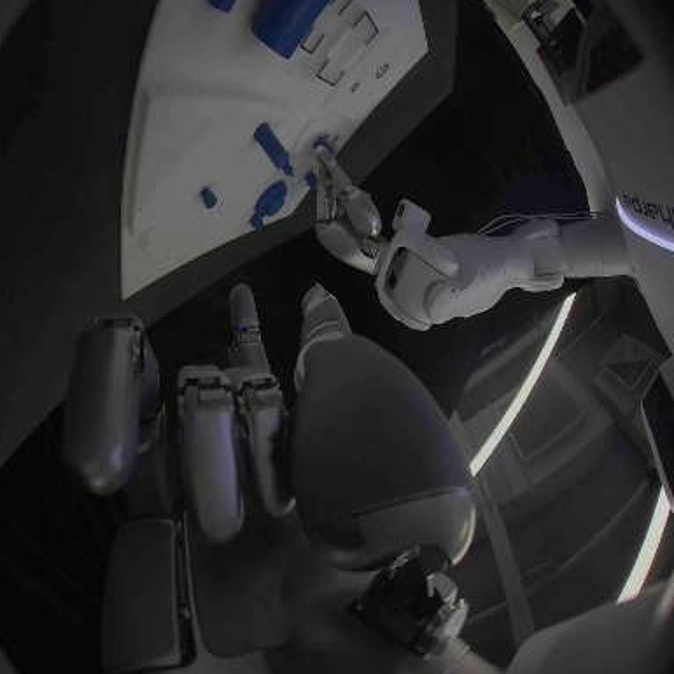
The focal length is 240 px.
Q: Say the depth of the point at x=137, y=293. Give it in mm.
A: 239
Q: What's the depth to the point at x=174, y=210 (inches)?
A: 6.8
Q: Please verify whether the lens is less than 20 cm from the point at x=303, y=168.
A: no
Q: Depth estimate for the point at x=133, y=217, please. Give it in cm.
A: 13.4
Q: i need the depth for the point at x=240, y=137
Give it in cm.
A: 17.3
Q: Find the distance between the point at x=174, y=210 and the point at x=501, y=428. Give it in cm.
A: 205.2
